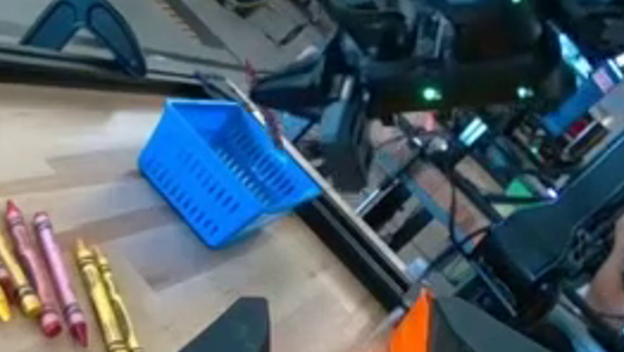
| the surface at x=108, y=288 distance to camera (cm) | 42.0 |
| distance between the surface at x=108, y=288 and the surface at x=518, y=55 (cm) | 28.2 |
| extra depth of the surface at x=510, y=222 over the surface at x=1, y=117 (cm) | 25.8 |
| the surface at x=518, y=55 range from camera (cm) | 48.2 |
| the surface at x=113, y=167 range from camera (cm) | 54.7 |
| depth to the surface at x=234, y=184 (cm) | 54.6 |
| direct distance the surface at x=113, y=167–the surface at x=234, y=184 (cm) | 8.8 |
